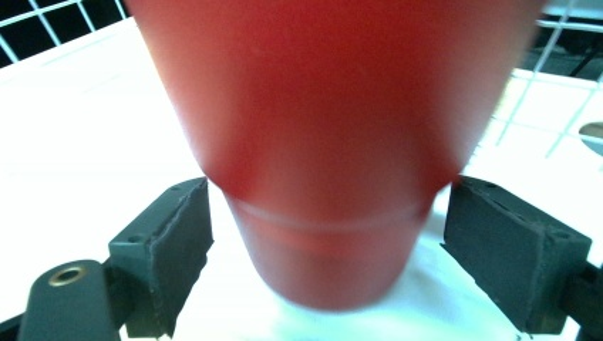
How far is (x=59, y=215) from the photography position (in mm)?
180

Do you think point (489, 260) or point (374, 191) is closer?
point (374, 191)

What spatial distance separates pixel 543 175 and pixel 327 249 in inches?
6.73

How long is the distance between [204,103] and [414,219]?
65mm

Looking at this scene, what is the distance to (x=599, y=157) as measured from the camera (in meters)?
0.195

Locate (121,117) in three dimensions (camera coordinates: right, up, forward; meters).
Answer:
(-0.144, 0.043, 0.247)

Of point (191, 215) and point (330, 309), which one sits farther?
point (330, 309)

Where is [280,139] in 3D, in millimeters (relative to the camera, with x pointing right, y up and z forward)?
(-3, 5, 46)

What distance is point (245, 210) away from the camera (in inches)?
3.28

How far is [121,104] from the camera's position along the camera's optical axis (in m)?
0.261

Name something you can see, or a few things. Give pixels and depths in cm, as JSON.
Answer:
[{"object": "red cup", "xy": [320, 164], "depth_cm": 4.8}]

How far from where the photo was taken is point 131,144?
0.221 meters

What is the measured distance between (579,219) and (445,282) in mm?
87

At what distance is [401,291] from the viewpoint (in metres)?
0.136

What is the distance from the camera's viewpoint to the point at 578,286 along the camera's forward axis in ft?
0.245

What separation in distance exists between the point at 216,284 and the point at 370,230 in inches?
3.84

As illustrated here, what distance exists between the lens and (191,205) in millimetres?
98

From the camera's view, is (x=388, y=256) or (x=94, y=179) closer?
(x=388, y=256)
